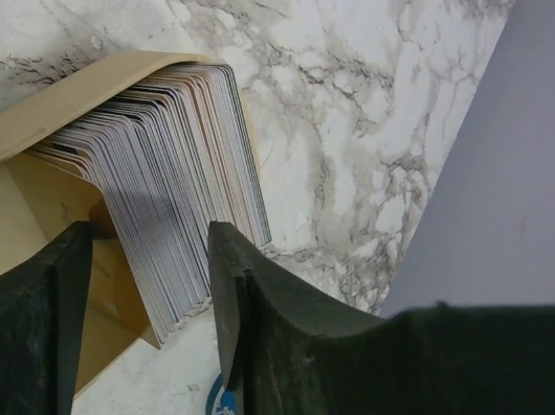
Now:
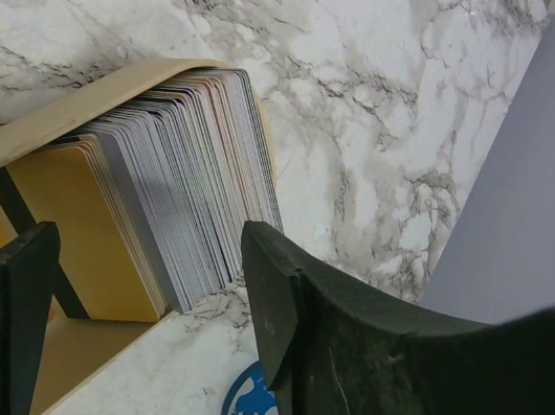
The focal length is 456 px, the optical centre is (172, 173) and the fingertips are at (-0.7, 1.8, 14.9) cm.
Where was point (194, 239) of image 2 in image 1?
[181, 254]
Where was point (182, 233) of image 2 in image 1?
[168, 250]
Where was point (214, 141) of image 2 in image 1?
[198, 147]
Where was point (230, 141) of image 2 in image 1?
[216, 146]
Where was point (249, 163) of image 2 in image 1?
[236, 170]
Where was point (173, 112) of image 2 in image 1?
[154, 116]
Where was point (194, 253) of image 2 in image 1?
[181, 268]
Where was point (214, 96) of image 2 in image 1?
[197, 97]
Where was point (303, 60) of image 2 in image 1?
[284, 46]
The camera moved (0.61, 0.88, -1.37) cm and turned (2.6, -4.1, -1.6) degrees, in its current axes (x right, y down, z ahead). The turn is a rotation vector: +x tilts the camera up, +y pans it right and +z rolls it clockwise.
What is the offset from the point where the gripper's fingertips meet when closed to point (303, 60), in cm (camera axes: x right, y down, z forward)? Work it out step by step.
Match in image 1: (284, 46)
Lens distortion: small
Without the rotation = (284, 46) rotated by (-2.6, 4.1, 1.6) degrees = (321, 69)
Parallax in x = 321 − 303 = 18 px
Pixels from centre = 321 − 172 = 149 px
Depth = (focal length × move right − pixels from centre × move ahead) / parallax = (456 × 0.61 − 149 × (-1.37)) / 18 = (278.16 − (-204.13)) / 18 = 482.29 / 18 = 26.8 cm
Right of the camera = (x − centre x) × depth / focal length = (303 − 172) × 26.8 / 456 = 7.7 cm
Down from the camera = (y − centre y) × depth / focal length = (60 − 173) × 26.8 / 456 = -6.6 cm
Offset = (right, down, depth) − fingertips = (7.7, -6.6, 26.8) − (-0.7, 1.8, 14.9) = (8.4, -8.4, 11.9) cm
Would closing now pinch that exact spot? no
